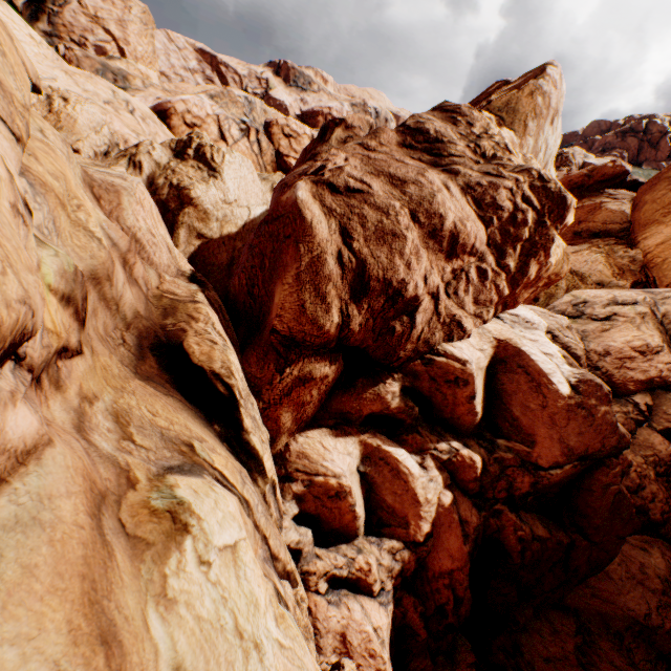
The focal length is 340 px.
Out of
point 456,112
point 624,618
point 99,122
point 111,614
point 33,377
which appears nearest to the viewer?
point 111,614

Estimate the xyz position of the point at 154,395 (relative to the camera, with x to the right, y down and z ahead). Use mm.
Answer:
(-4401, 1467, 8164)

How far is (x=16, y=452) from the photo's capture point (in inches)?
145

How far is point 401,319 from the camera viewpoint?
13.4 m

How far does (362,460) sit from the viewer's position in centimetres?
1308

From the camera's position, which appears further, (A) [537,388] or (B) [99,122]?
(B) [99,122]

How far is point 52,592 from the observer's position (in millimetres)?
3322

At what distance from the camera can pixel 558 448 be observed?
12312 mm

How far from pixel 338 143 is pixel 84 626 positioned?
20.8 m

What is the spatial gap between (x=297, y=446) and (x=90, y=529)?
950 cm

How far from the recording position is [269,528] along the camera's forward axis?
866cm

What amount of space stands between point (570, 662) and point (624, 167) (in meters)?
42.0

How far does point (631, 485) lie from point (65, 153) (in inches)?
1135

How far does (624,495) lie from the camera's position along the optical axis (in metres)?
13.6

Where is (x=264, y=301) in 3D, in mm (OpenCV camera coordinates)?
(-2943, -1417, 13953)

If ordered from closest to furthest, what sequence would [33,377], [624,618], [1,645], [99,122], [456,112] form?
[1,645] → [33,377] → [624,618] → [456,112] → [99,122]

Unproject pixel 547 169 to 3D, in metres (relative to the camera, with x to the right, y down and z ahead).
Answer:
(21.91, -17.15, 34.62)

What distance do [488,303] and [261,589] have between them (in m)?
14.0

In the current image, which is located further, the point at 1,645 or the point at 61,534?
the point at 61,534

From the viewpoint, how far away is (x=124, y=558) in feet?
14.7

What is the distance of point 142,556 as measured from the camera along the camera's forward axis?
4824mm

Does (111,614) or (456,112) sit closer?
(111,614)

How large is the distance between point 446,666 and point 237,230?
81.4 ft
